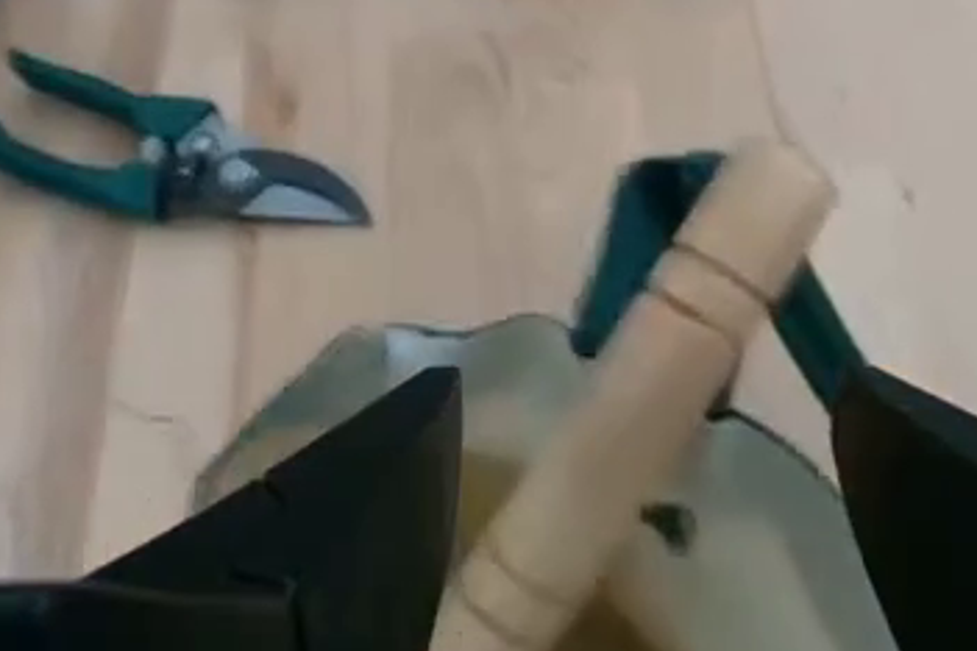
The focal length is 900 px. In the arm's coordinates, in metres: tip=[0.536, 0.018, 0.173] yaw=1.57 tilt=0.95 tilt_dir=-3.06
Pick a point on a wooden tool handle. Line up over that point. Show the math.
Wooden tool handle: at (733, 285)
Spot straight below the gripper: (647, 450)
Gap right in the image ≈ 0.013 m
Gap up in the image ≈ 0.018 m
Image right, in the arm's axes = (cos(yaw), sin(yaw)) = (cos(1.57), sin(1.57)) = (0.001, 1.000)
Image up, in the arm's axes = (-sin(yaw), cos(yaw)) = (-1.000, 0.001)
Move = gap right × image right + gap up × image up = 0.013 × (0.001, 1.000) + 0.018 × (-1.000, 0.001) = (-0.018, 0.013) m
Target = tip + move = (0.536, 0.018) + (-0.018, 0.013) = (0.518, 0.031) m
Length of the move = √((-0.018)² + 0.013²) = 0.022 m
Lined up to begin with (within 0.02 m)? 0.022 ≥ 0.02, so no
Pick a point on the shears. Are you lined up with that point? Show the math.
Shears: at (162, 154)
Spot straight below the gripper: (647, 450)
Gap right in the image ≈ -0.170 m
Gap up in the image ≈ 0.163 m
Image right, in the arm's axes = (cos(yaw), sin(yaw)) = (cos(1.57), sin(1.57)) = (0.001, 1.000)
Image up, in the arm's axes = (-sin(yaw), cos(yaw)) = (-1.000, 0.001)
Move = gap right × image right + gap up × image up = -0.170 × (0.001, 1.000) + 0.163 × (-1.000, 0.001) = (-0.163, -0.170) m
Target = tip + move = (0.536, 0.018) + (-0.163, -0.170) = (0.373, -0.152) m
Length of the move = √((-0.163)² + (-0.170)²) = 0.236 m
Lined up (within 0.02 m)? 0.236 ≥ 0.02, so no
